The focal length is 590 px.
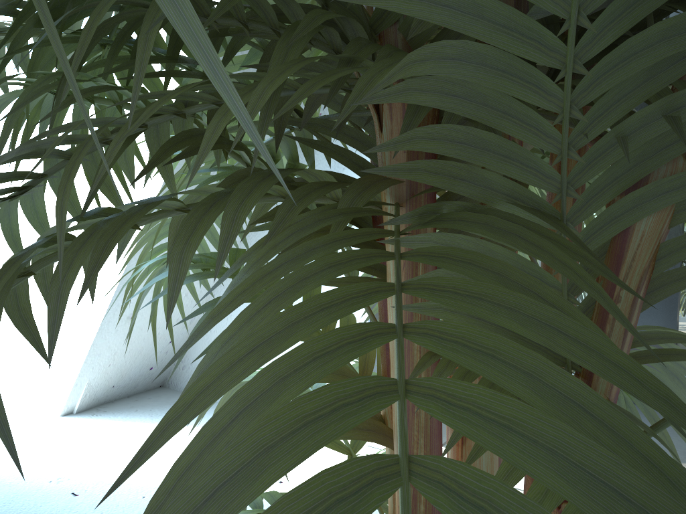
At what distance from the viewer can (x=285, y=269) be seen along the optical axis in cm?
22

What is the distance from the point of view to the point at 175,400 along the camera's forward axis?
7.50 feet

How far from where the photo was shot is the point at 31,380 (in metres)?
2.21

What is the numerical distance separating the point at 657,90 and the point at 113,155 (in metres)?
0.20

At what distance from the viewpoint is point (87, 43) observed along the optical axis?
0.23 metres

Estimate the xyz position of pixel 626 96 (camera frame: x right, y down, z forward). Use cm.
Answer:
(11, -6, 22)

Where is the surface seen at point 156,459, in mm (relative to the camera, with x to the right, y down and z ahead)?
(-553, 601, 1761)

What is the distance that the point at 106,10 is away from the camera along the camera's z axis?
24 centimetres

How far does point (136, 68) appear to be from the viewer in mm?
237

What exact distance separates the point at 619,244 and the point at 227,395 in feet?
1.58

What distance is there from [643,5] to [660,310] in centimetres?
134

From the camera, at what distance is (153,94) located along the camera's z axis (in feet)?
0.85

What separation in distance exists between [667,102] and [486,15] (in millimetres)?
78

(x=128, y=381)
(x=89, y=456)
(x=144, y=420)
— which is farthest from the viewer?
(x=128, y=381)

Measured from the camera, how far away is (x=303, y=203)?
0.90ft

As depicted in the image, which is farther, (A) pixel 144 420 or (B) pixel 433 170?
(A) pixel 144 420

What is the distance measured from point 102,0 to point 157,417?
2049 millimetres

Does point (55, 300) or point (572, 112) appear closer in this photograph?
point (572, 112)

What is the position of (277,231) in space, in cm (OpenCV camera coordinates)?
(-3, -1, 26)

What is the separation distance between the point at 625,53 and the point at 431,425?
20cm

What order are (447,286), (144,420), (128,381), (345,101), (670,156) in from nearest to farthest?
(447,286) → (670,156) → (345,101) → (144,420) → (128,381)

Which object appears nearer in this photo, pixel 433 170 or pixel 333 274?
pixel 333 274

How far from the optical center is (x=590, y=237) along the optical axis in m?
0.26
